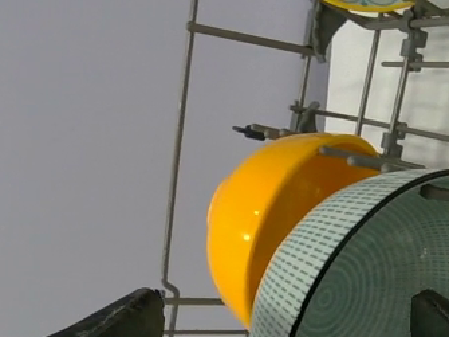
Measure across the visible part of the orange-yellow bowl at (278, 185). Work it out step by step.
Real span ≈ 8.8 cm
Opposite edges: (213, 280), (335, 134)
Span in the image = √((335 − 213)² + (280 − 134)²) = 190 px
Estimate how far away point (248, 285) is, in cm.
22.3
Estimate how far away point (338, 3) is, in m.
0.27
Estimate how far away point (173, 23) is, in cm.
47.5
